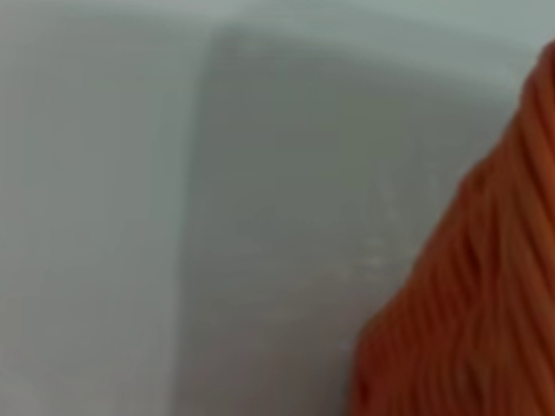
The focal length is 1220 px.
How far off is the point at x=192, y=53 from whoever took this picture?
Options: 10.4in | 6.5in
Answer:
10.4in
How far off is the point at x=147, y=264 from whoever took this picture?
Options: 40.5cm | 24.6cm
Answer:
24.6cm
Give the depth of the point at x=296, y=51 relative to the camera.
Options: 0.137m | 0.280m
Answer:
0.280m
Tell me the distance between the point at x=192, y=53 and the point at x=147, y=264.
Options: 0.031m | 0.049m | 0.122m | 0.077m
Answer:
0.049m
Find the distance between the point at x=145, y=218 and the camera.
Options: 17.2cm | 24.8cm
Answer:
24.8cm
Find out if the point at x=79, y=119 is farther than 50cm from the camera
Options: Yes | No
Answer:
No
